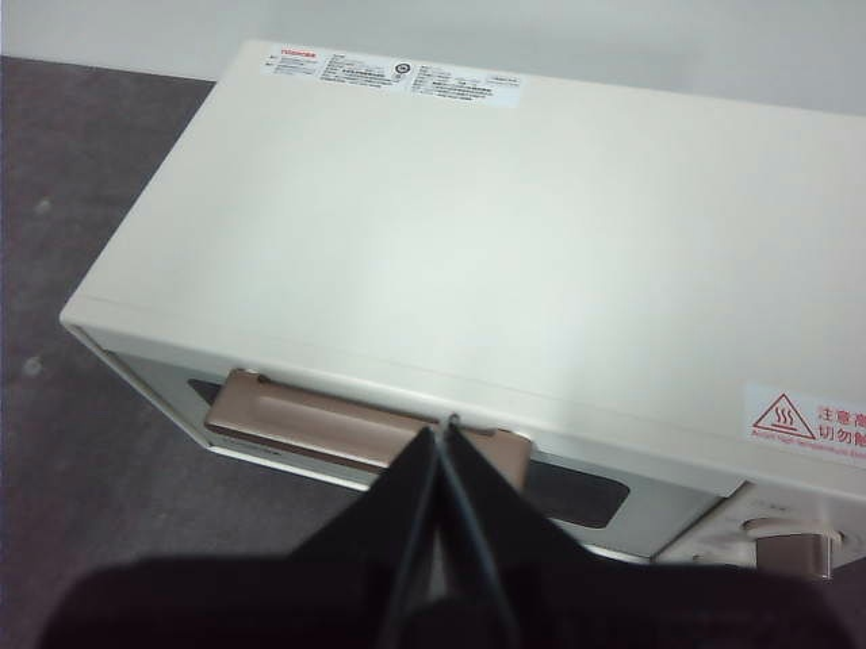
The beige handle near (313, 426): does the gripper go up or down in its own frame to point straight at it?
Down
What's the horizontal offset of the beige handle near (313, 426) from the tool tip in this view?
Left 53 mm
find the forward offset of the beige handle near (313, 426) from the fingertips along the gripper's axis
100 mm
